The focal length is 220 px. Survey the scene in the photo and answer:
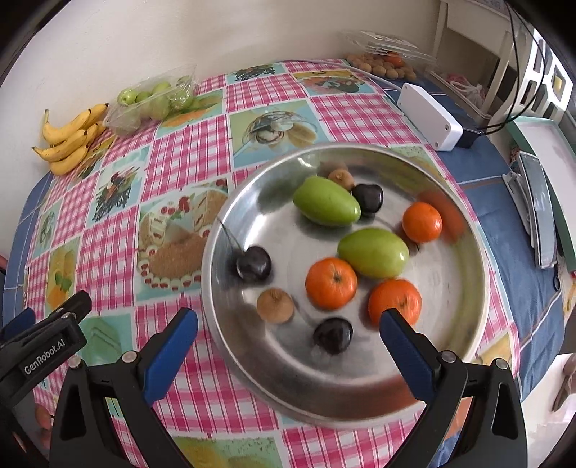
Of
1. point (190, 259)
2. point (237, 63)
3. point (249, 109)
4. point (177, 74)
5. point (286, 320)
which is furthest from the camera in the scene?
point (237, 63)

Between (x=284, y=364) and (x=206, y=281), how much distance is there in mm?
83

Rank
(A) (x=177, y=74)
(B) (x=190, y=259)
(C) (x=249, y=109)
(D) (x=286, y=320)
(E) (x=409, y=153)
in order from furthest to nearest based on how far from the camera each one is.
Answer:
(A) (x=177, y=74), (C) (x=249, y=109), (E) (x=409, y=153), (B) (x=190, y=259), (D) (x=286, y=320)

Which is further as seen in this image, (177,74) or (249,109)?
(177,74)

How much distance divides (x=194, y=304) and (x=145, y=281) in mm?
64

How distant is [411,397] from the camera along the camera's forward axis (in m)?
0.109

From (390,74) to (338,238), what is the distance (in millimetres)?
386

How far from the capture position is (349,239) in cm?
16.0

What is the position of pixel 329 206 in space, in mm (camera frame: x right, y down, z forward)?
(33, -32, 167)

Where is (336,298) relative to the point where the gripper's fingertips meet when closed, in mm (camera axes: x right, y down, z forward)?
(32, -3, 14)

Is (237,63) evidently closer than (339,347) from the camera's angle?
No

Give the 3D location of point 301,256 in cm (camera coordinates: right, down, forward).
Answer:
(1.2, 0.7, 18.5)

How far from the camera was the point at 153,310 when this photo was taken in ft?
0.574

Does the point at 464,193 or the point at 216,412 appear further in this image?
the point at 464,193

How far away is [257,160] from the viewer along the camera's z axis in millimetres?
230

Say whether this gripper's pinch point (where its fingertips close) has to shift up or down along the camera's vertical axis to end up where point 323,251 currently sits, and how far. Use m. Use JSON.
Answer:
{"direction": "up", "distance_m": 0.033}

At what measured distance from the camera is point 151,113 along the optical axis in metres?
0.272

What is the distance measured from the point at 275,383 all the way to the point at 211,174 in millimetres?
214

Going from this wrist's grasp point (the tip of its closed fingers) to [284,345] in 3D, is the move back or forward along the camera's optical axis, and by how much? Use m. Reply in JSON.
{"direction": "forward", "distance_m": 0.027}

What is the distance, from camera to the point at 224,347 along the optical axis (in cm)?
12.9

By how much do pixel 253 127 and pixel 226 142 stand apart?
41mm

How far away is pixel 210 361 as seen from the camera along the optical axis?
0.507ft

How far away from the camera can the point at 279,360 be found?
0.149 metres

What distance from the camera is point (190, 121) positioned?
0.275 metres

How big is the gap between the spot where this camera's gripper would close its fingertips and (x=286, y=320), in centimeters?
4.0

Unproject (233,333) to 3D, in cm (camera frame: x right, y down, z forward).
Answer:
(-3.7, 6.0, 14.2)

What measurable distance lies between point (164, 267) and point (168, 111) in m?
0.283
